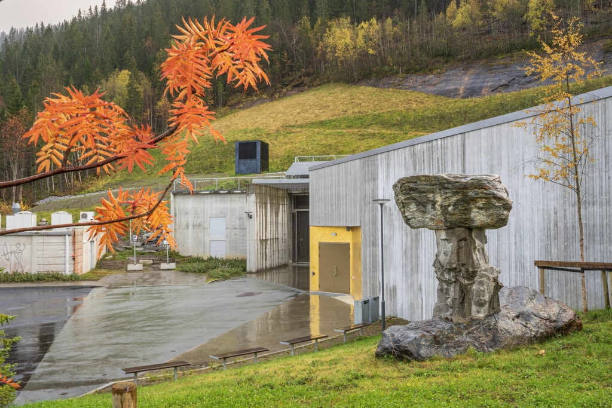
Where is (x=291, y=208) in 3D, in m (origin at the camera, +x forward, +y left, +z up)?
(35.84, 1.17, -0.38)

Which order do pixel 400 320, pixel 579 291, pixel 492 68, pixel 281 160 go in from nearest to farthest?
pixel 579 291 → pixel 400 320 → pixel 281 160 → pixel 492 68

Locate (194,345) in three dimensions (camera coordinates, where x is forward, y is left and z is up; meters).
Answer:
(12.91, 3.20, -4.06)

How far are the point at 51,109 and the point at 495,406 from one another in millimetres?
5807

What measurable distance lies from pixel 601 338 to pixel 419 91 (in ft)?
237

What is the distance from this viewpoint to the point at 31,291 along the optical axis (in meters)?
23.6

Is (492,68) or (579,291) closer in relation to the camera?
(579,291)

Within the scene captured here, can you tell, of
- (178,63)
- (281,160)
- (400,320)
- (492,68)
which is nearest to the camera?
(178,63)

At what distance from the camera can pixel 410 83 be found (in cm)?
7862

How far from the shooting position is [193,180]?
1416 inches

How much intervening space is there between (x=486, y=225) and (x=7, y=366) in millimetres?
8453

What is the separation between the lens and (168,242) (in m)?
2.79

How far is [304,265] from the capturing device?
34781 millimetres

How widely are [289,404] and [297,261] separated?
29.6 m

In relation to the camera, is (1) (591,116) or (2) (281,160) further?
(2) (281,160)

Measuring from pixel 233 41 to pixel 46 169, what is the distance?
133 centimetres

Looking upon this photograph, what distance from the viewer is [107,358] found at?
11.8 m

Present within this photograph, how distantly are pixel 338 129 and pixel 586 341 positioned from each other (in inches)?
2376

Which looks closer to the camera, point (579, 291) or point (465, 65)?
point (579, 291)

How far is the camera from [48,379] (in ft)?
33.7

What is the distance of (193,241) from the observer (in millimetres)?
34875

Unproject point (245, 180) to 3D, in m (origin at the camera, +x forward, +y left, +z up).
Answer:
(35.62, 4.75, 1.84)

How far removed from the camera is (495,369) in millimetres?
7070
